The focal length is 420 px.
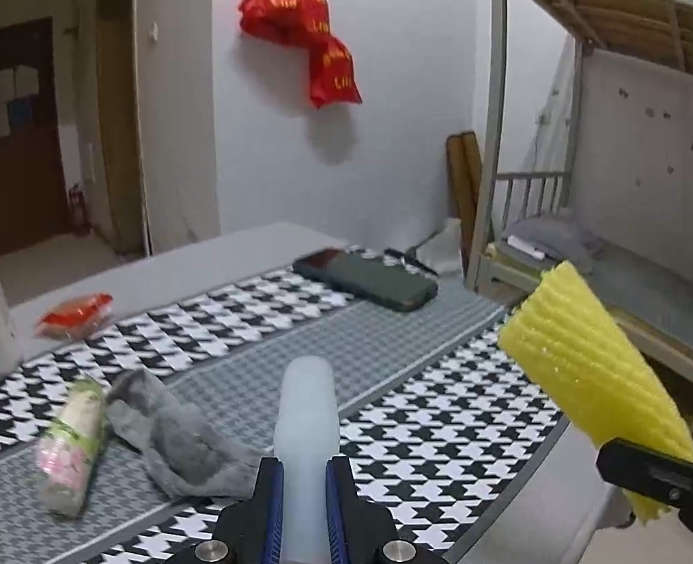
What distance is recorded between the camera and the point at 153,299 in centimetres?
43.8

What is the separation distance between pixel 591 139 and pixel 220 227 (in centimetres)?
185.2

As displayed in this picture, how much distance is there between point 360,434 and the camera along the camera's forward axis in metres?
0.272

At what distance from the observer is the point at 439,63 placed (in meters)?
1.963

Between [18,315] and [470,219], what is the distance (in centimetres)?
228.1

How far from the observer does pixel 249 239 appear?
624 millimetres

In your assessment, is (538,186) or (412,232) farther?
(412,232)

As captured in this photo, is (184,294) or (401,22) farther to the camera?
(401,22)

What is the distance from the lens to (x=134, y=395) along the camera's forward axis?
0.847ft

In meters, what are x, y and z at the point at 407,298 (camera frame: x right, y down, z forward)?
(0.063, 0.016, 0.436)

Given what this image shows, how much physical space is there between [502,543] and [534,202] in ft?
6.353

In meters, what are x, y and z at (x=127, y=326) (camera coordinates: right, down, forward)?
(-0.219, 0.038, 0.381)

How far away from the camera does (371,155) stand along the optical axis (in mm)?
1846

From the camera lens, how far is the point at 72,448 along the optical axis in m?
0.194

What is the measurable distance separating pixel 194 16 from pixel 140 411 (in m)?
1.477

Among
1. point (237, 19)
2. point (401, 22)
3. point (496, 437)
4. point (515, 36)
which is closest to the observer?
point (496, 437)

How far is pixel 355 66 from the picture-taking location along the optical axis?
1613 millimetres
